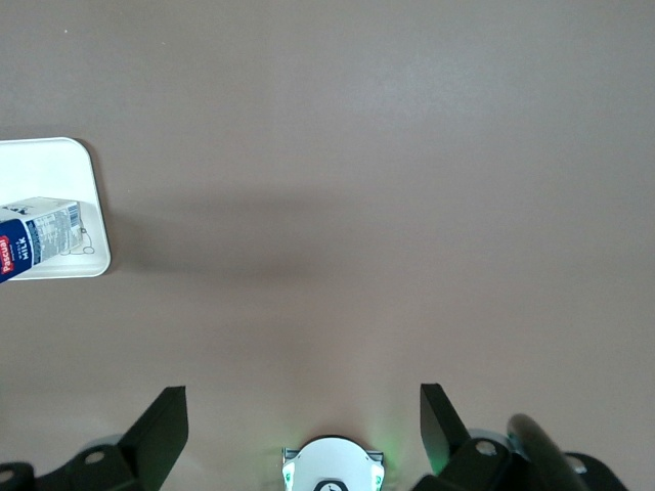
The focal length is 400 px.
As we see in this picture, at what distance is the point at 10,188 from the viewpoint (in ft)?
1.98

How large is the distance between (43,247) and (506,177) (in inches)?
26.16

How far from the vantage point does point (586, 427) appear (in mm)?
694

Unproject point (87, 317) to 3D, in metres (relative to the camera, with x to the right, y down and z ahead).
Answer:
(-0.414, 0.120, 0.670)

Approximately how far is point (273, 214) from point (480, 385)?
45.5cm

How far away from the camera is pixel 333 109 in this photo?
56.4 centimetres

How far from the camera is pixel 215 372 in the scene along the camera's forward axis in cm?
69.1

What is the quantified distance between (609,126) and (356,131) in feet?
1.18

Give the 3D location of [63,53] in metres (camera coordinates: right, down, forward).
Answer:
(-0.377, -0.275, 0.556)

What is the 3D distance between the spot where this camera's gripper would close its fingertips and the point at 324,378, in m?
0.55

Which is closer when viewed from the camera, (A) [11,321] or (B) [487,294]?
(B) [487,294]

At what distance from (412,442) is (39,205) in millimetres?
724

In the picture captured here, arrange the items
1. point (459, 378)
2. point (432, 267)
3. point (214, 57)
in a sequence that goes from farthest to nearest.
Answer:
point (459, 378) > point (432, 267) > point (214, 57)

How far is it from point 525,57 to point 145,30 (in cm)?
52.4

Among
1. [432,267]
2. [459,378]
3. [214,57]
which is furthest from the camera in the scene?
[459,378]

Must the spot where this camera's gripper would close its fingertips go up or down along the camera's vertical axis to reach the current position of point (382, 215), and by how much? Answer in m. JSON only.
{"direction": "up", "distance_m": 0.108}

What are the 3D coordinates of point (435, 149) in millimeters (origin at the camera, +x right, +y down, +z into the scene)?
(153, -141, 574)

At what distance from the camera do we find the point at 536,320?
0.64 metres

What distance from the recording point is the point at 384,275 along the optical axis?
630mm

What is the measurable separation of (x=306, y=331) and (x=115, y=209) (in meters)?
0.36

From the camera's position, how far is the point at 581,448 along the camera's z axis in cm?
70.7

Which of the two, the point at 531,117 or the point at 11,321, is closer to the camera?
the point at 531,117

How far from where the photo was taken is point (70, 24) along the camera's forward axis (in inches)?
21.49

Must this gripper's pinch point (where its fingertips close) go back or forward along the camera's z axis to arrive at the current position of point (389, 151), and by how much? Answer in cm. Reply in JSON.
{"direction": "forward", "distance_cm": 41.4}

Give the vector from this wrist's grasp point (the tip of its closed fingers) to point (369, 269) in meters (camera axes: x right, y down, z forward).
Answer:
(0.074, -0.024, 0.464)

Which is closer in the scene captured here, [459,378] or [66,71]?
[66,71]

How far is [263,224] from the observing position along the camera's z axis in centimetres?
61.5
